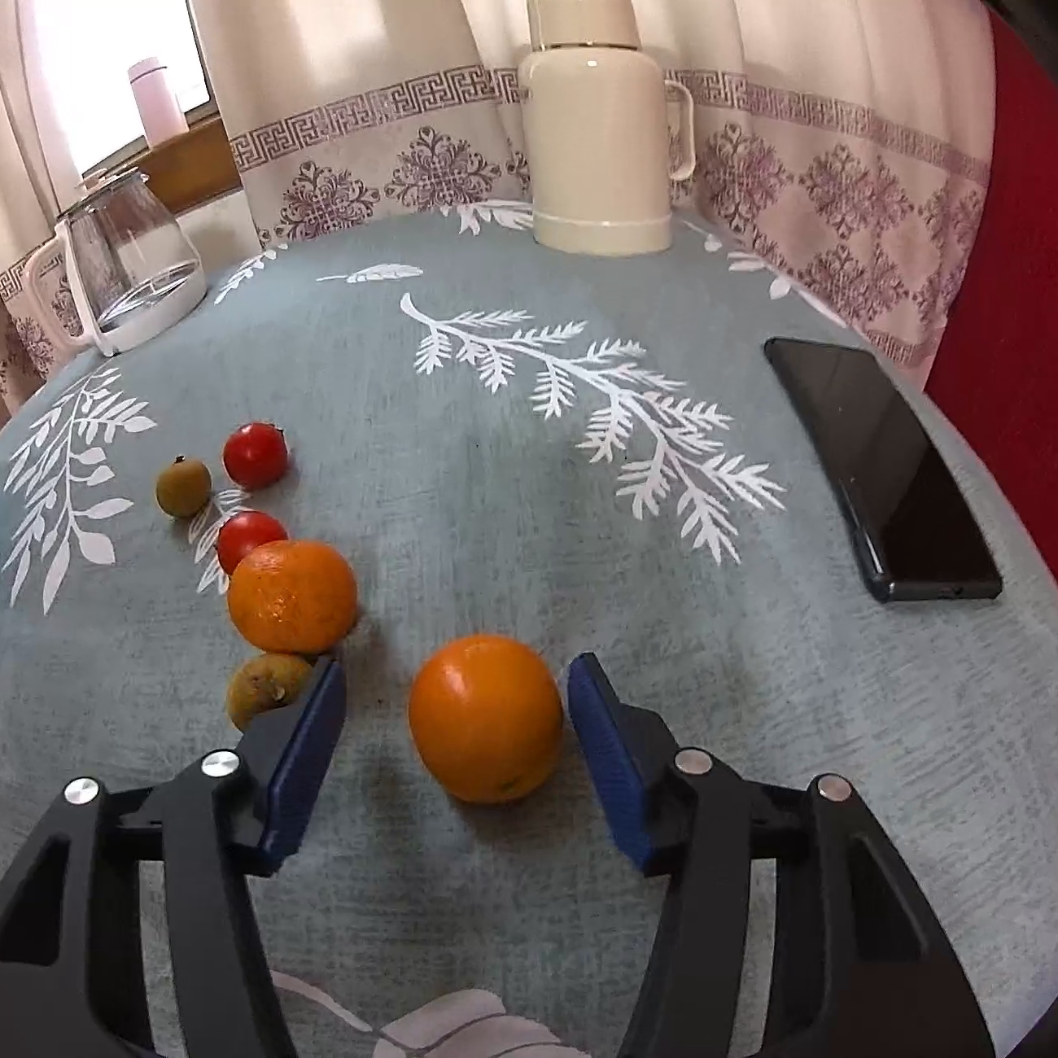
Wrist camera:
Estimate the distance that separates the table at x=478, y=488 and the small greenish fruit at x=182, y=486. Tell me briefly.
Roughly 13 cm.
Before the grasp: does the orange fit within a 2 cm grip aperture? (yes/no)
No
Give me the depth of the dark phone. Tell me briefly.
Maybe 15 cm.
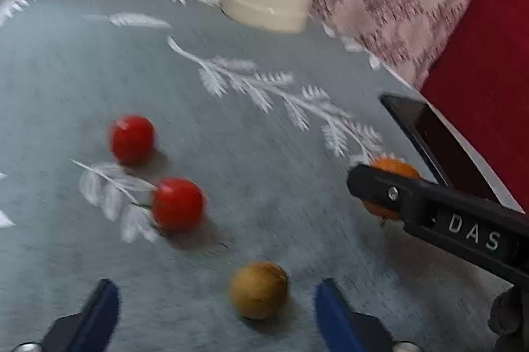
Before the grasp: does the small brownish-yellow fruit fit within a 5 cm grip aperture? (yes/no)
Yes
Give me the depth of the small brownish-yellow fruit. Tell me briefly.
Maybe 14 cm.
